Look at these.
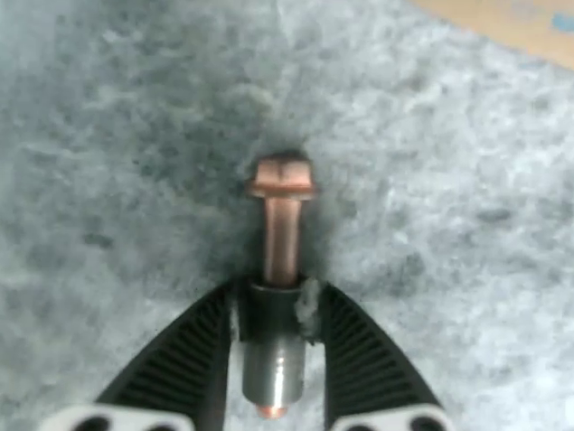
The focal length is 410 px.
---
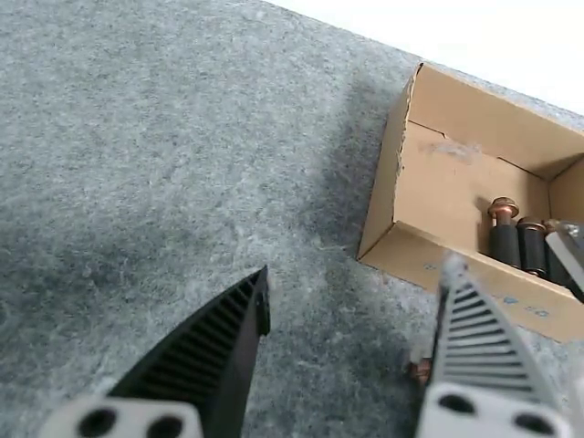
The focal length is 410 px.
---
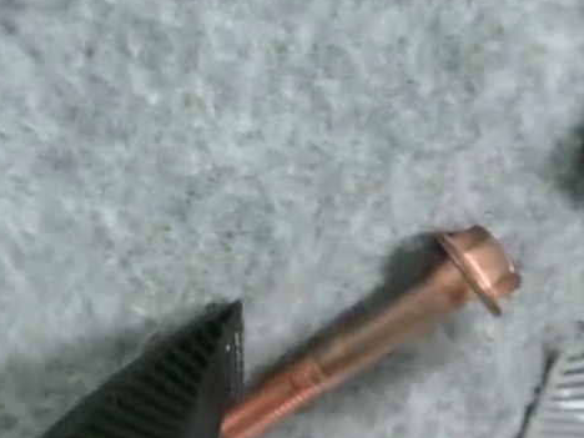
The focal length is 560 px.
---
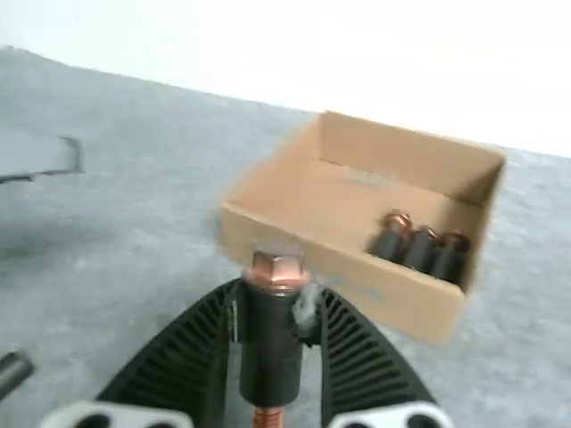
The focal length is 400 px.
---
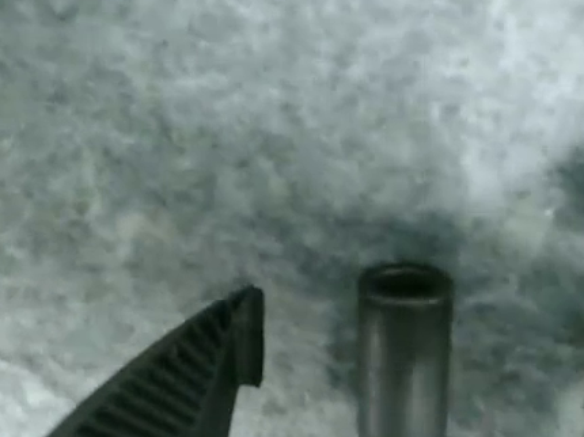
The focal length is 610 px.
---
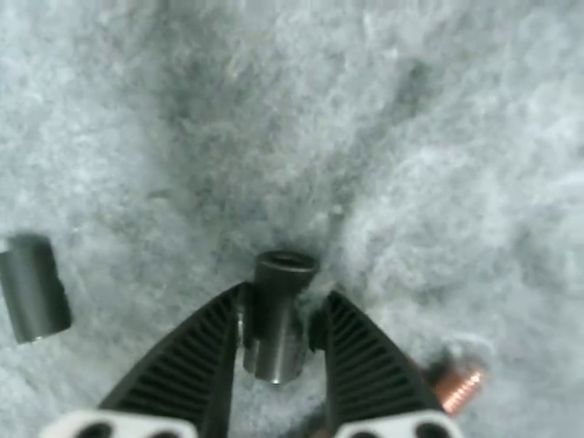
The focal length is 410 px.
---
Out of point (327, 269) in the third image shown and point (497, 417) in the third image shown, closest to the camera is point (327, 269) in the third image shown.
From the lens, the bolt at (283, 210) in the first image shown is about 100 mm away.
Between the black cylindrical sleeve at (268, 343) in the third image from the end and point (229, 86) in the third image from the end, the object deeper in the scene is point (229, 86) in the third image from the end.
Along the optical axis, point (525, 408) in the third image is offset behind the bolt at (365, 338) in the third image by 30 mm.
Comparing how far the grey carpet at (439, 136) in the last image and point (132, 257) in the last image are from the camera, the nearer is the grey carpet at (439, 136) in the last image.
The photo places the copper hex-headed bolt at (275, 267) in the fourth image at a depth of 113 mm.
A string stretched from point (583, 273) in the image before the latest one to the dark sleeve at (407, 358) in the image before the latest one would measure 37 mm.
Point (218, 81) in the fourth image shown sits 476 mm from the camera.
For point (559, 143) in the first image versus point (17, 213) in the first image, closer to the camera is point (559, 143) in the first image.
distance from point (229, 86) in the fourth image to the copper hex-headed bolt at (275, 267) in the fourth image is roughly 405 mm
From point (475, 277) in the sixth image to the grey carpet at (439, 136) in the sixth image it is 37 mm.
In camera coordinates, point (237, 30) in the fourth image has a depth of 425 mm.
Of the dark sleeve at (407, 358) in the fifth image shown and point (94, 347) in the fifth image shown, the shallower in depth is the dark sleeve at (407, 358) in the fifth image shown.
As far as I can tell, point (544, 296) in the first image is 110 mm from the camera.
